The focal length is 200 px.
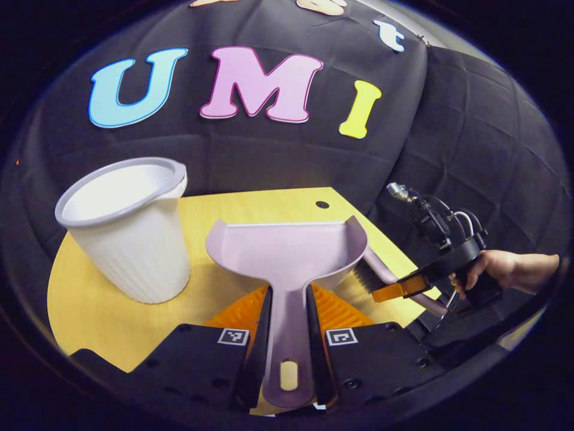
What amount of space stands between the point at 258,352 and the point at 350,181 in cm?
86.2

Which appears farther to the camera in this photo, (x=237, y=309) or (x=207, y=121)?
(x=207, y=121)

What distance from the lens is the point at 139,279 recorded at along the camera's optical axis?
0.712 ft

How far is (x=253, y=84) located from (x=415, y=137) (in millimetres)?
794

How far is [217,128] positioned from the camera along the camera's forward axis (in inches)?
18.82

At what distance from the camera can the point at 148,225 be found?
19.5cm

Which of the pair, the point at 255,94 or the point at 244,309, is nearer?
the point at 244,309

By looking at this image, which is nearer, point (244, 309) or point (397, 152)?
point (244, 309)

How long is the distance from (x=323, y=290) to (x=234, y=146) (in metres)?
0.547

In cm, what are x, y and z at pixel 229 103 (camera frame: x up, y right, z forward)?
(35.5, -16.1, 43.4)

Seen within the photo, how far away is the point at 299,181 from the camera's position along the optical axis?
0.730 meters

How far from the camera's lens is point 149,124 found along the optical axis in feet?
1.212

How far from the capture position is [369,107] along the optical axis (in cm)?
58.1

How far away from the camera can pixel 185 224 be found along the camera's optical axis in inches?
19.72

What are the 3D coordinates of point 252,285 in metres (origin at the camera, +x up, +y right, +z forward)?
(-0.073, -0.031, 0.162)

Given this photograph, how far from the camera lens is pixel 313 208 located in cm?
68.1

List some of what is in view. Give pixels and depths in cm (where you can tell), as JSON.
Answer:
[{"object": "yellow desktop", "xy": [102, 317]}, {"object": "white ribbed garbage bin", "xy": [129, 230], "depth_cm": 17.0}, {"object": "pale lilac dustpan", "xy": [287, 251]}]

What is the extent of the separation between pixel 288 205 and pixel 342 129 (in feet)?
1.255
